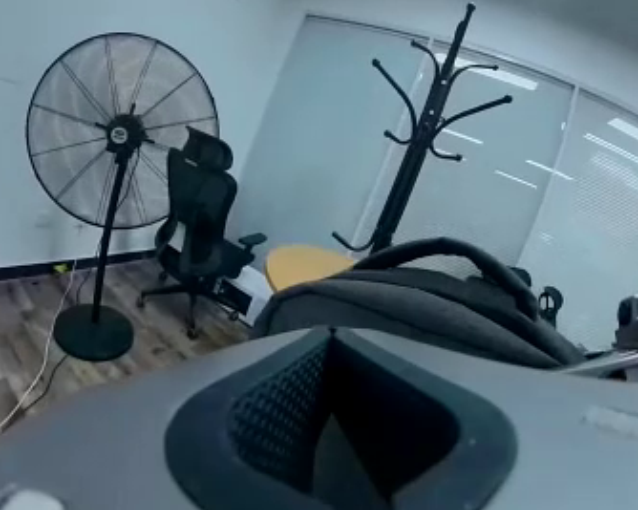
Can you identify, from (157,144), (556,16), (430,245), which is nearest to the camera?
(430,245)

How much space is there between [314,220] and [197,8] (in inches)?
66.97

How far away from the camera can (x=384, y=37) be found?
1726 mm

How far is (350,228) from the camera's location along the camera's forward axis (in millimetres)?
2054

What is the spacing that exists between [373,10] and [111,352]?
9.182 ft

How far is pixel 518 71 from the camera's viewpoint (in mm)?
1462

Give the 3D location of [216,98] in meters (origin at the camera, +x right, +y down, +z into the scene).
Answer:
(-0.769, -1.124, 1.841)

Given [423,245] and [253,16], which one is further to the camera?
[253,16]

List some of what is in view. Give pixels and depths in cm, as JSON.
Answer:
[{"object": "backpack", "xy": [423, 306], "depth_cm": 19.3}]

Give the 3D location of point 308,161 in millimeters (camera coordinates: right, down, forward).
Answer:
(-82, -702, 2084)

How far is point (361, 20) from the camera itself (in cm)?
172.7

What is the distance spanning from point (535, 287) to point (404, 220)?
1011 mm

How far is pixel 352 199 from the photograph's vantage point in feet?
6.615

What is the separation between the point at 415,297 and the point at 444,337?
0.034 m

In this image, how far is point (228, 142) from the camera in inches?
83.61

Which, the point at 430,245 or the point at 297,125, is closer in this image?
the point at 430,245

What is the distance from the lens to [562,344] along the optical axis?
15.5 cm

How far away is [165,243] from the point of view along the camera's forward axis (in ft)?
5.102
